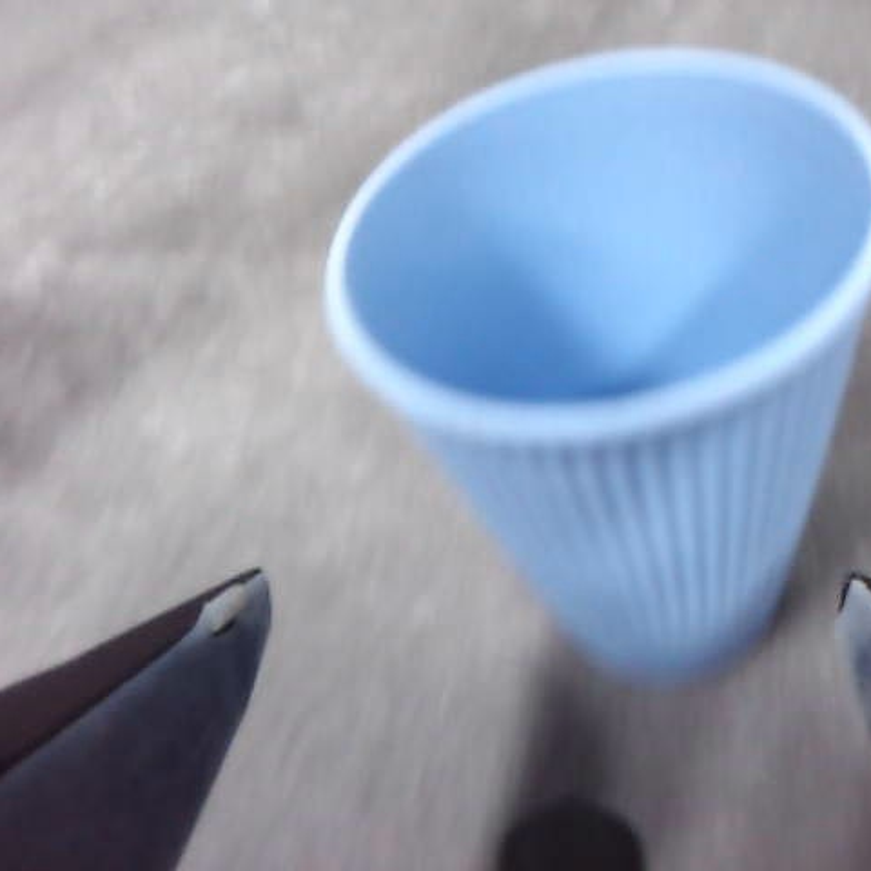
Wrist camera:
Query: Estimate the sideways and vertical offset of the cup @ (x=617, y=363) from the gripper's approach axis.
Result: right: 0.013 metres; up: 0.021 metres
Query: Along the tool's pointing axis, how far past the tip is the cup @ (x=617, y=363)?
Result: roughly 0.061 metres
